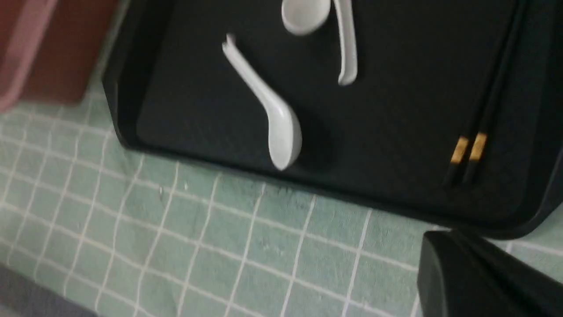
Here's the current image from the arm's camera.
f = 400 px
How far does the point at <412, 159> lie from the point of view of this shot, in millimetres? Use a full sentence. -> From the lens, the point at <412, 159> is about 308mm away.
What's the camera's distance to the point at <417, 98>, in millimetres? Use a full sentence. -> The camera is separated from the point at <417, 98> by 316mm.
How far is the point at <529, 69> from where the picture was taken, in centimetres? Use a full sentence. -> The point at <529, 69> appears at a camera distance of 28.8cm.
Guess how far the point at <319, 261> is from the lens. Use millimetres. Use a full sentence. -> Looking through the camera, the point at <319, 261> is about 325mm away.
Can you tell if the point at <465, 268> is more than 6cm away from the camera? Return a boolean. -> true
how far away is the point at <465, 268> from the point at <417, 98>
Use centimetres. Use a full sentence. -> Going straight from the point at <417, 98> to the point at <465, 268> covers 24.4cm.
